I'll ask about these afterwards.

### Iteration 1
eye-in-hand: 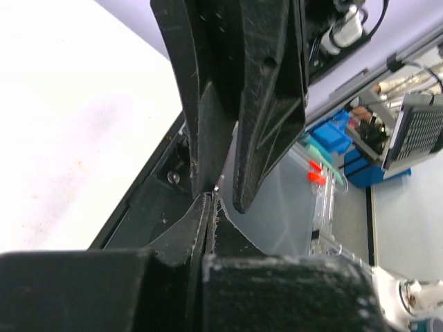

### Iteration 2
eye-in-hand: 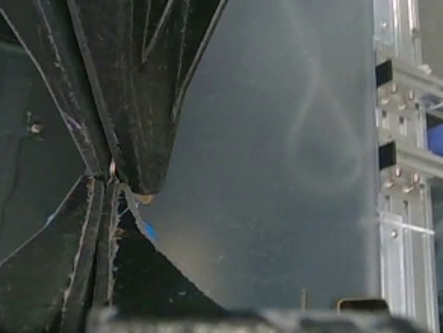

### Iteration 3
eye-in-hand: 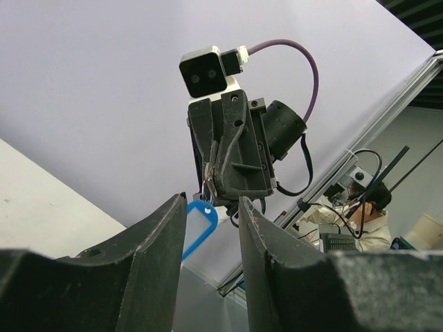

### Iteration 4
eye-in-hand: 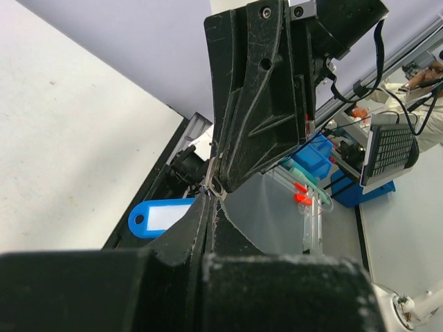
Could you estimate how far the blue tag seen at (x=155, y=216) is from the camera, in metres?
0.149
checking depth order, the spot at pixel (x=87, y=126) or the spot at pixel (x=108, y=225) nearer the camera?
spot at pixel (x=108, y=225)
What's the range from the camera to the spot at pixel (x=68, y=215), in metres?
0.527
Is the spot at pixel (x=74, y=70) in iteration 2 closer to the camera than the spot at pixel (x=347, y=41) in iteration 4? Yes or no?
Yes.
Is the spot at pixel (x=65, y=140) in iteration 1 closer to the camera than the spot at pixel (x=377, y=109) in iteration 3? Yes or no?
Yes.
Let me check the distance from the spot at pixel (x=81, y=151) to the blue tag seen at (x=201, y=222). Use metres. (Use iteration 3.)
0.815
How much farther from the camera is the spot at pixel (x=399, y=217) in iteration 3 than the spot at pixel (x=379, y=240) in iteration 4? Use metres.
0.562
